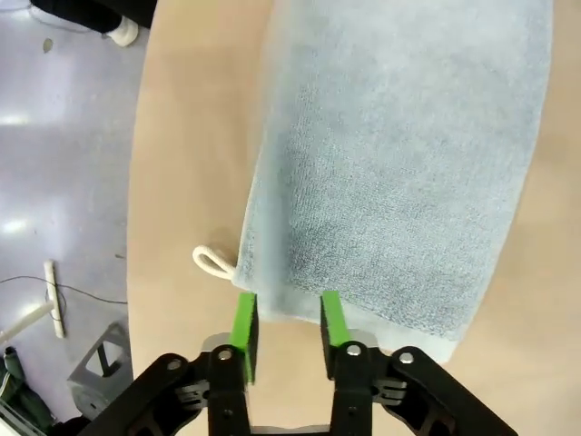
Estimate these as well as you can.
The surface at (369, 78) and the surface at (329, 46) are 3 centimetres apart.
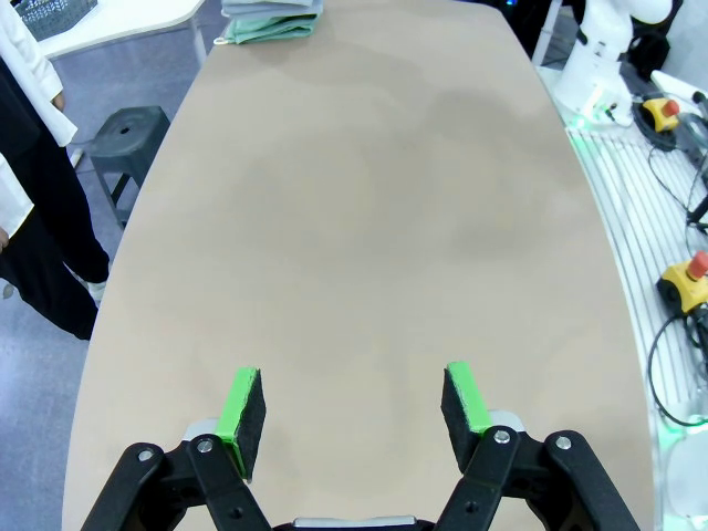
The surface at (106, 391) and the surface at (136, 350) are 5 centimetres apart.
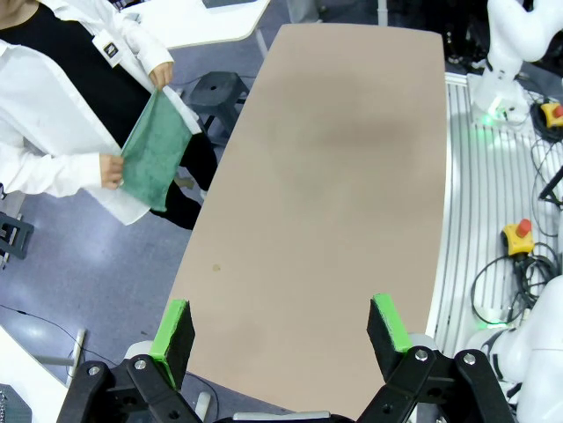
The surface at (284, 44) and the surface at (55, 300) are 232 centimetres apart.
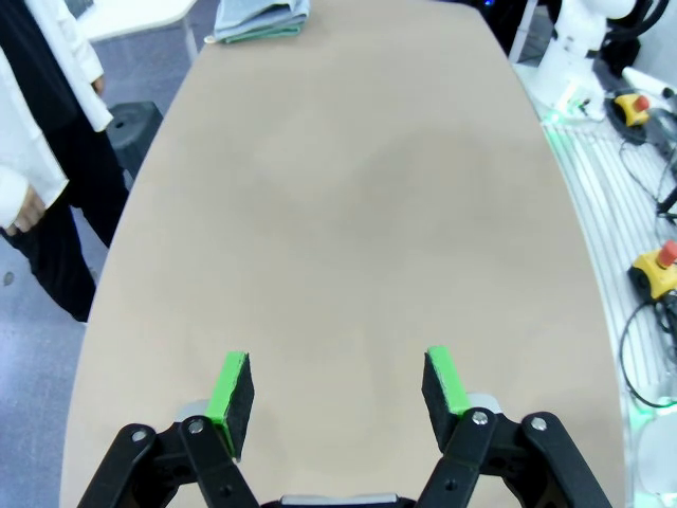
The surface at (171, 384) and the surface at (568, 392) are 40 centimetres apart.
